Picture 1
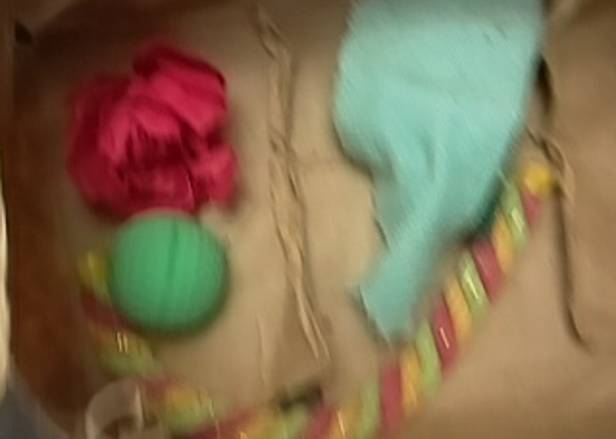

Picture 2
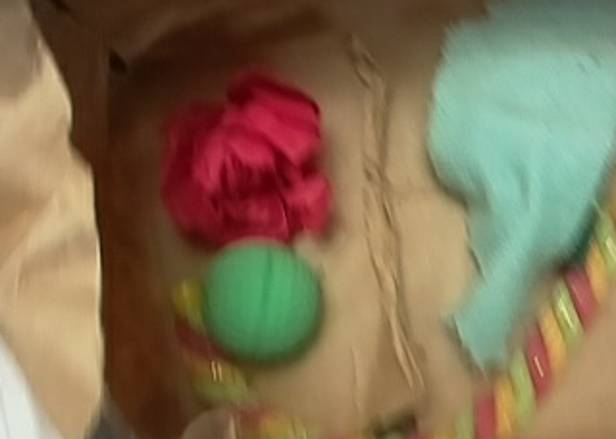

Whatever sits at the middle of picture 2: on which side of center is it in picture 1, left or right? left
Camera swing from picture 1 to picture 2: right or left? left
